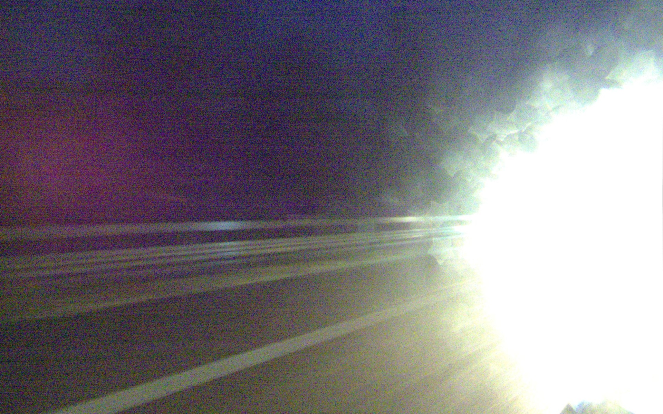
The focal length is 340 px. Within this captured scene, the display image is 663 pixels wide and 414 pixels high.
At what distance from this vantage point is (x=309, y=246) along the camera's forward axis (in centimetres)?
840

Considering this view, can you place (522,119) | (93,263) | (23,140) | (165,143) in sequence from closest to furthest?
(93,263)
(23,140)
(165,143)
(522,119)

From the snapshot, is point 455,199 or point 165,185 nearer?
point 165,185

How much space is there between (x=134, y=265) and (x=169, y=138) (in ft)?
22.9

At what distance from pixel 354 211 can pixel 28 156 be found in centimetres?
1143

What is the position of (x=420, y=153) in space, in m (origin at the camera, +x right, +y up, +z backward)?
(5.95, 3.04, -21.73)

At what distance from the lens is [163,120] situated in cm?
1201

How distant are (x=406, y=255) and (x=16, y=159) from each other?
33.0ft

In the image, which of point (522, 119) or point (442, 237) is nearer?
point (442, 237)

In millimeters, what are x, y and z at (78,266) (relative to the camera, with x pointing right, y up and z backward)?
(-3822, -936, -5282)

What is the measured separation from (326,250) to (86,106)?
7003mm

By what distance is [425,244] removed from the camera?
1214cm

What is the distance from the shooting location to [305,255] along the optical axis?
8.86 meters

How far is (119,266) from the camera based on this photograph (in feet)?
18.6

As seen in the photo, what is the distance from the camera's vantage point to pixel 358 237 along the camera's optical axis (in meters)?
9.65

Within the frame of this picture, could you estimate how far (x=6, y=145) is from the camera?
7659 millimetres

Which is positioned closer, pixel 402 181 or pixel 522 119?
pixel 402 181

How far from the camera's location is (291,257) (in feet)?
28.2

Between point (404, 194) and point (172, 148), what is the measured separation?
10.9 meters

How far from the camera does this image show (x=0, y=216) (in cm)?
839

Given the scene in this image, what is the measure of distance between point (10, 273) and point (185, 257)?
240 cm

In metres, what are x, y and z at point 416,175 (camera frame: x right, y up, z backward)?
(5.54, 1.62, -21.27)

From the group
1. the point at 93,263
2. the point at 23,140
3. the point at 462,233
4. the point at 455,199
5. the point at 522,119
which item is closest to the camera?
the point at 93,263
